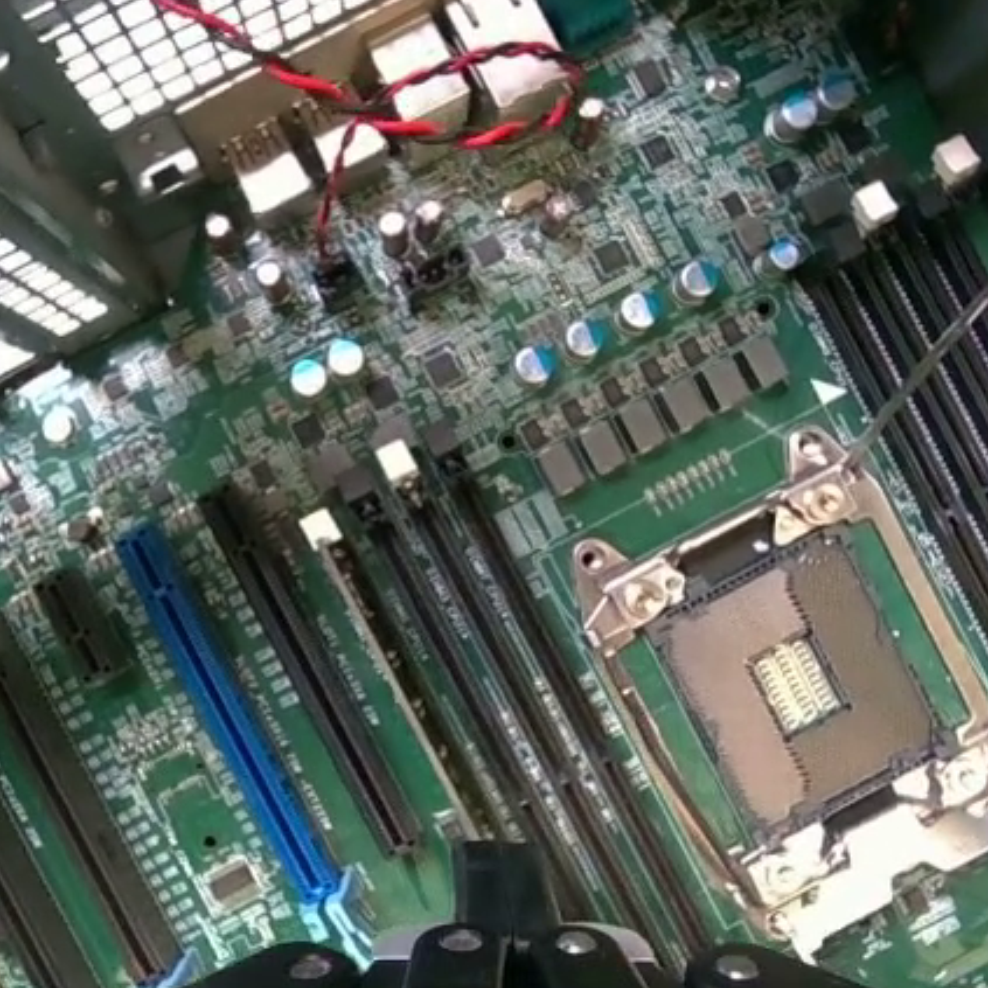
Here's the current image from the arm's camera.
**Question:** How wide does the hand have to open to take the open CPU socket near x=806, y=683? (in inches)
**Answer:** Width-wise, the open CPU socket near x=806, y=683 comes in at 3.1 inches.

**Question:** Guess how far the open CPU socket near x=806, y=683 is from the lens. (in inches)
**Answer:** The camera sees the open CPU socket near x=806, y=683 at a depth of 8.3 inches.

